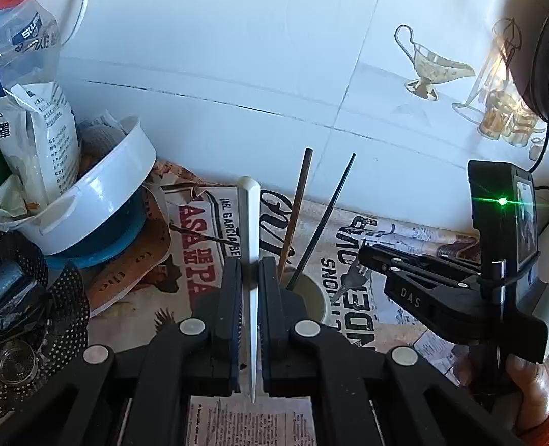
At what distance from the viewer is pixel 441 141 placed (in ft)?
1.304

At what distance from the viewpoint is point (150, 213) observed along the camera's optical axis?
0.354 metres

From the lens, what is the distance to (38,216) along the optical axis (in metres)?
0.212

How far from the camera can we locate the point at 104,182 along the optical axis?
24.1 cm

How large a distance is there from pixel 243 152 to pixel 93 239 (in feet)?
0.736

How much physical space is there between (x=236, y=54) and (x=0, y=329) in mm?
389

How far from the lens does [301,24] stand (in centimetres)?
29.4

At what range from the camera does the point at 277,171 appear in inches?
17.16

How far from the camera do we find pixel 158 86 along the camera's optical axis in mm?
343

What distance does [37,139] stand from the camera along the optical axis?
0.667 ft

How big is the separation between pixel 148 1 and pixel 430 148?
16.56 inches

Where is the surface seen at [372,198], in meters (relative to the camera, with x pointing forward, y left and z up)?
(0.469, -0.152, 0.036)

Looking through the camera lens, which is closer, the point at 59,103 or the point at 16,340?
the point at 16,340

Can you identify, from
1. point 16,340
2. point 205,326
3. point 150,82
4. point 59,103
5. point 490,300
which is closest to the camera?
point 205,326

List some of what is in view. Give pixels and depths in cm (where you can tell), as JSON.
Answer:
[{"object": "cup", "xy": [310, 298]}, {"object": "white chopstick", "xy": [248, 216], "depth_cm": 11.2}]

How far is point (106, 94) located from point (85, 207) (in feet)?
0.654

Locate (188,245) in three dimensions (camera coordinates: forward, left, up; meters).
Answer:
(0.412, 0.116, -0.032)

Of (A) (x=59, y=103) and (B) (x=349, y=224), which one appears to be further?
(B) (x=349, y=224)
